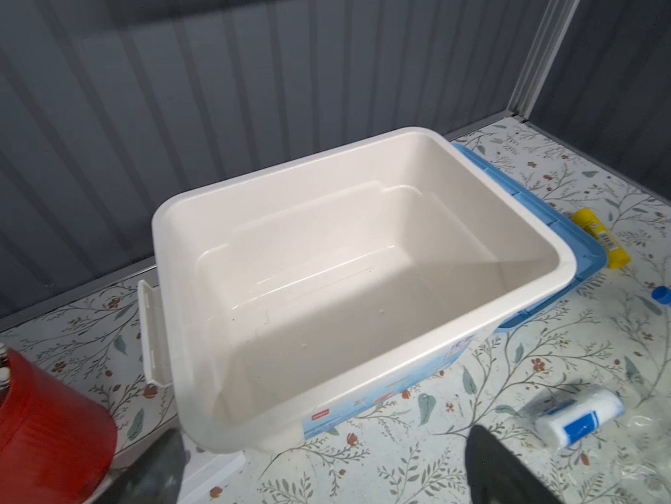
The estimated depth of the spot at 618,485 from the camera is 33 cm.
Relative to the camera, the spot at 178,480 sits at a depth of 9 cm.
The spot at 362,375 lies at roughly 22 cm from the camera.
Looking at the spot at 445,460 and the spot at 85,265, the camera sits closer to the spot at 445,460.
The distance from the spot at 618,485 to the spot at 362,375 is 31 cm.
